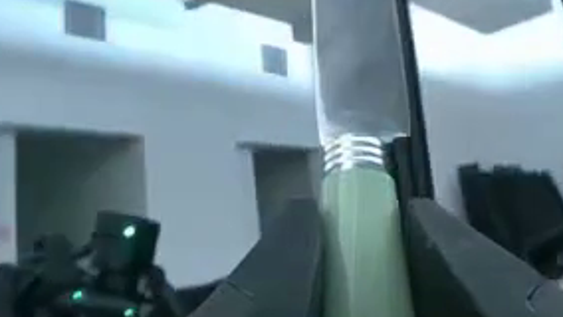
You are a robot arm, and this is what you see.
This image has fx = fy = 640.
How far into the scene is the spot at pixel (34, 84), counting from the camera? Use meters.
3.703 meters

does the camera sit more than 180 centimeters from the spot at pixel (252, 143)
yes

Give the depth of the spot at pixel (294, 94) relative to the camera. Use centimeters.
490.3 centimeters

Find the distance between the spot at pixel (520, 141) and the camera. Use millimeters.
3906 millimeters

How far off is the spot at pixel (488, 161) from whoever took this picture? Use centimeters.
401.2 centimeters

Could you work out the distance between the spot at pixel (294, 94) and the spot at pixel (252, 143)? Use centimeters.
58.1 centimeters

